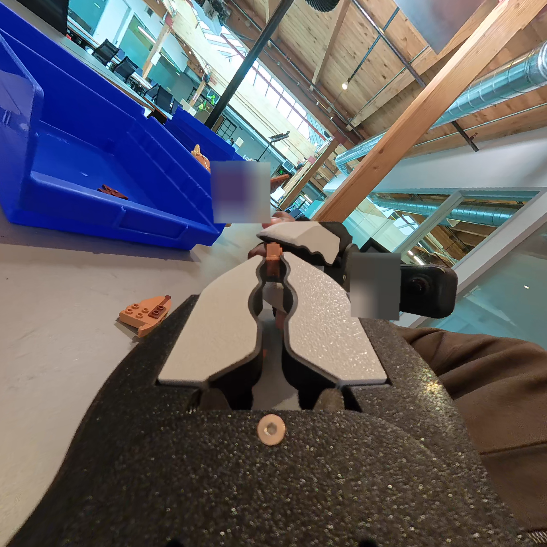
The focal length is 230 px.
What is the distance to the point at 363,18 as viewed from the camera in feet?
10.283

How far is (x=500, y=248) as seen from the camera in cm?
186.7

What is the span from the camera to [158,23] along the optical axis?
4.867 metres

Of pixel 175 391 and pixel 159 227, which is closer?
pixel 175 391

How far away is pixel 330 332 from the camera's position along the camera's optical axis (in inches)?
3.06

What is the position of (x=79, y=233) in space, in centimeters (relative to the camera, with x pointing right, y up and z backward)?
(-18.2, 3.7, -21.5)

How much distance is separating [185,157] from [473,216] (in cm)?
422.2

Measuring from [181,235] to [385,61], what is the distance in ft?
15.797

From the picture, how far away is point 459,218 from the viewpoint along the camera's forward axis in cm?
356.7

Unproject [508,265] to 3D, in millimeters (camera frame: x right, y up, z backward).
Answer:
(1899, 66, -1853)

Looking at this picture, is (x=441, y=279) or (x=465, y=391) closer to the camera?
(x=441, y=279)

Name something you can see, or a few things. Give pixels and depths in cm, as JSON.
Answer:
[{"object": "tan studded plate assembly", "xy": [145, 314], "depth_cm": 18.2}, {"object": "smooth grey worktop", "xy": [59, 296], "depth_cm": 15.7}]

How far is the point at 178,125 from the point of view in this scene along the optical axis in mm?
848

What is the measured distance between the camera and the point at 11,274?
0.483 ft

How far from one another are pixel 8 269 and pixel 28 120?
0.307 ft

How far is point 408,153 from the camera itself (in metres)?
4.618

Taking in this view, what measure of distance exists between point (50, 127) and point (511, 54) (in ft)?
11.981

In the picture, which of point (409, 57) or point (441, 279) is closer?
point (441, 279)
